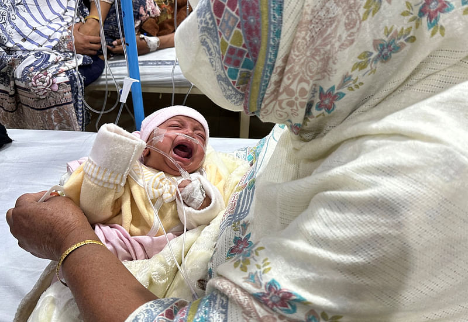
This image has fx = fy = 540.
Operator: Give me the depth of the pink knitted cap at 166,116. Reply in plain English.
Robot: The depth at the pink knitted cap at 166,116 is 869 mm.
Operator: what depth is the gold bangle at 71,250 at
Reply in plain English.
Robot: The gold bangle at 71,250 has a depth from the camera of 621 mm.
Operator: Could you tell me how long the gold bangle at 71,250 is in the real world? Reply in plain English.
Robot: End to end, the gold bangle at 71,250 spans about 56 mm.
